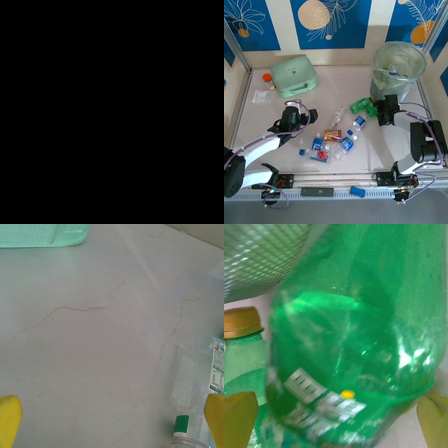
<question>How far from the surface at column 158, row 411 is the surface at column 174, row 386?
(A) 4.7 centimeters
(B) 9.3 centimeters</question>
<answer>A</answer>
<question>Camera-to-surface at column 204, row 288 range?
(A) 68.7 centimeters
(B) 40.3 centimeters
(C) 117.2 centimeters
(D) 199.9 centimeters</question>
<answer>B</answer>
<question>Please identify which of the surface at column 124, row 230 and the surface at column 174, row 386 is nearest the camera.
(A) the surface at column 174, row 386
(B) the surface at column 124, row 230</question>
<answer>A</answer>
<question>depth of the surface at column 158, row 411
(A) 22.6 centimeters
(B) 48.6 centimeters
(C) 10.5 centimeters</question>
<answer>A</answer>
